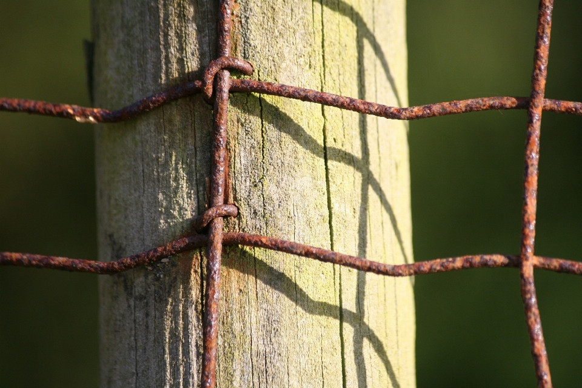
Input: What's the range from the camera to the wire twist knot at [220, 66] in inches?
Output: 9.5 inches
